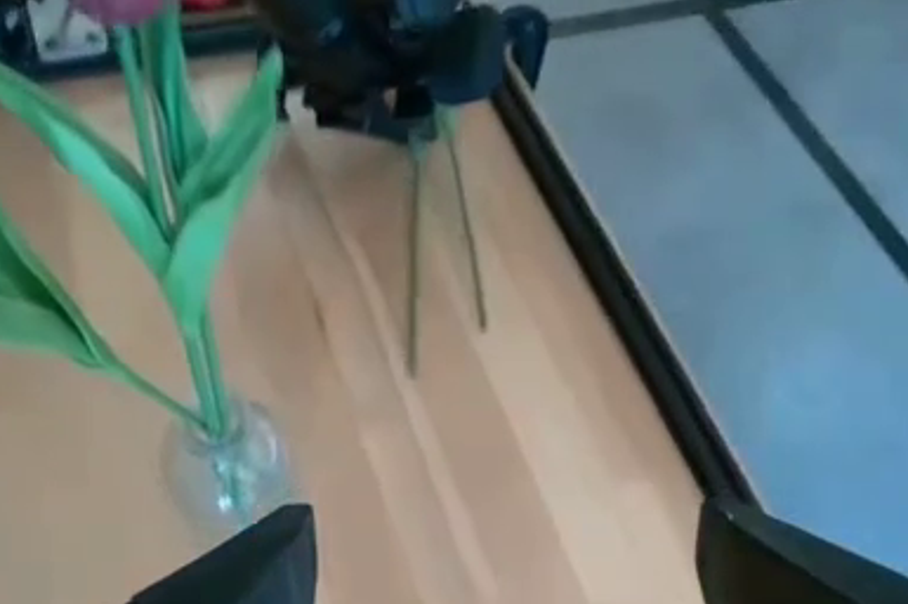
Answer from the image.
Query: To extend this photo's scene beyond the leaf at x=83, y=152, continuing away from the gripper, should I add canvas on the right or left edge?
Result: left
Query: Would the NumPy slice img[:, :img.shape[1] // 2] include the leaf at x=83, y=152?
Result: yes
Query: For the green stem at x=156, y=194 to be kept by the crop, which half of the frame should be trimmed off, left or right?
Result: right
